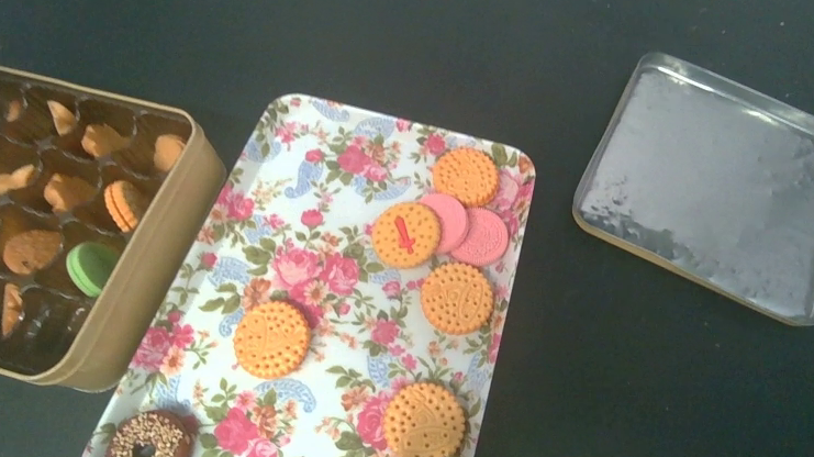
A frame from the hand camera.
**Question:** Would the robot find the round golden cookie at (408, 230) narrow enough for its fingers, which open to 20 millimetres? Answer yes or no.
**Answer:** No

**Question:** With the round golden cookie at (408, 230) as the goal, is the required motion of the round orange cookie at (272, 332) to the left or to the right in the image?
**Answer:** right

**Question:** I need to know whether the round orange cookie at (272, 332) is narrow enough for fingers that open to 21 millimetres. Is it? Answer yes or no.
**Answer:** No

